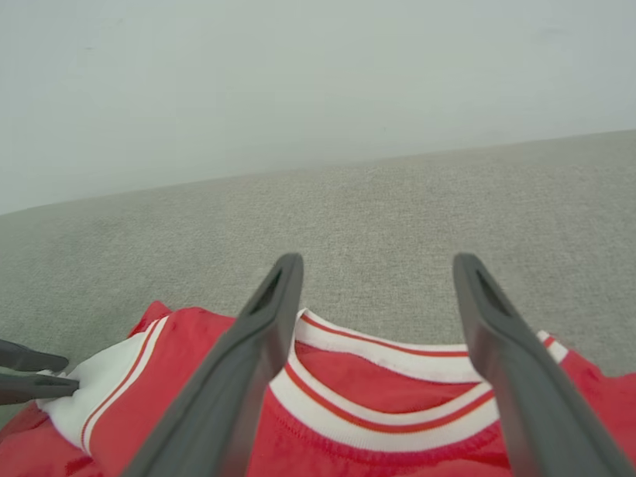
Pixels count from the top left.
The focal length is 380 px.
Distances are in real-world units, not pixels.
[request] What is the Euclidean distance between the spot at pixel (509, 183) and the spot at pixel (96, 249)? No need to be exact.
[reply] ~40cm.
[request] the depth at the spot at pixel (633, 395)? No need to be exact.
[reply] ~15cm.
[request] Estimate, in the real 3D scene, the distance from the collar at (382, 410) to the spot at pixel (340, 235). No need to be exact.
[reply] ~16cm.
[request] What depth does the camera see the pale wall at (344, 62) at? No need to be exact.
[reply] ~52cm.
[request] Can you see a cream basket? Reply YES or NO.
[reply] NO.
